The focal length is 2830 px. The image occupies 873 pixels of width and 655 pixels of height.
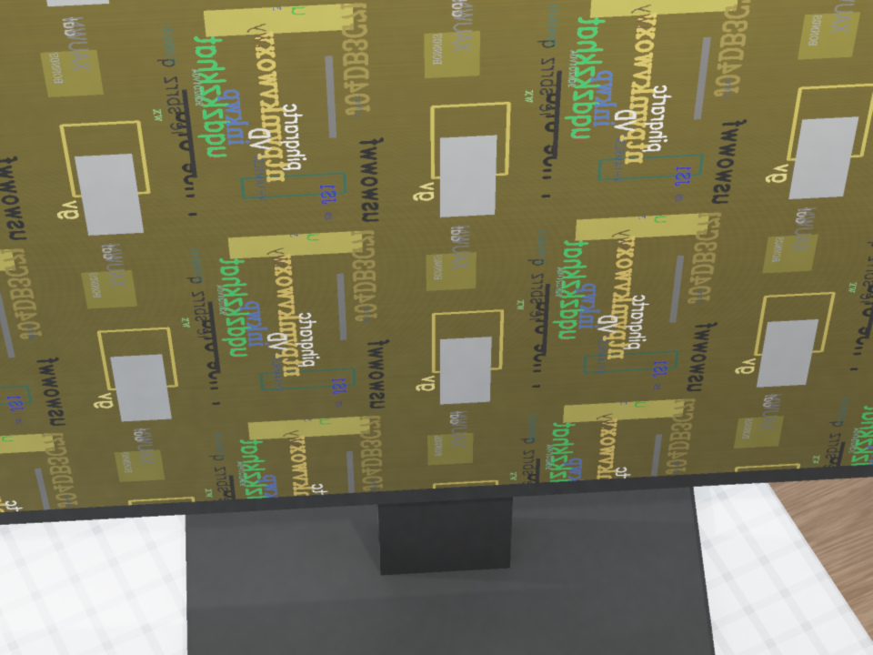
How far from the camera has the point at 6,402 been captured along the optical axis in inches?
41.41

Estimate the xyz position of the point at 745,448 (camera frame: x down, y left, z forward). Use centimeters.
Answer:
(4.8, -12.1, 111.3)

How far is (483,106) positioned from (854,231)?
155 millimetres

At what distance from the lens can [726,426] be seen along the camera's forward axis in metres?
1.098

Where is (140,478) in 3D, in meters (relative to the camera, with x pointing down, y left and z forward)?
(0.059, 0.115, 1.103)

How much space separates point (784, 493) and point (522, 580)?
0.771 m

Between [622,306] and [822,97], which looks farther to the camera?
[622,306]

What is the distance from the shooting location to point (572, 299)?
101.9cm

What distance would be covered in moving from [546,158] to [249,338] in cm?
14.4

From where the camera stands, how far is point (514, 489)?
1129mm

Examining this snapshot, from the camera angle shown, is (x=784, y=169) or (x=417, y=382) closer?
(x=784, y=169)

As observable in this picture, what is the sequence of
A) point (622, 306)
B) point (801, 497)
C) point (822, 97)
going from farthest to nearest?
point (801, 497)
point (622, 306)
point (822, 97)

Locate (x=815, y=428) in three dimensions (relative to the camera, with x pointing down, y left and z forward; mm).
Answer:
(40, -148, 1104)

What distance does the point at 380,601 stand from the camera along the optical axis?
1194 mm

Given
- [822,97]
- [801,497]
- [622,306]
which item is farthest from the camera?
[801,497]

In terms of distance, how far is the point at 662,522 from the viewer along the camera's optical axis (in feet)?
3.985

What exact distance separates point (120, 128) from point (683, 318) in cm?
23.2

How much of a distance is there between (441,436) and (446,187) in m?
0.160

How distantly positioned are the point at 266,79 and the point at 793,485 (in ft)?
3.613

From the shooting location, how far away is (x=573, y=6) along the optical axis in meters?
0.883

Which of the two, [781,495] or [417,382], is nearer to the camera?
[417,382]

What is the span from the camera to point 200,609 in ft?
3.910

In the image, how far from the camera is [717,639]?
1.195 metres
